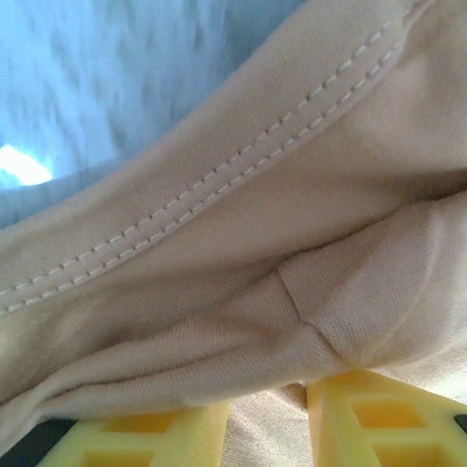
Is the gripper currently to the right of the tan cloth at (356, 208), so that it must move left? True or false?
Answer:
False.
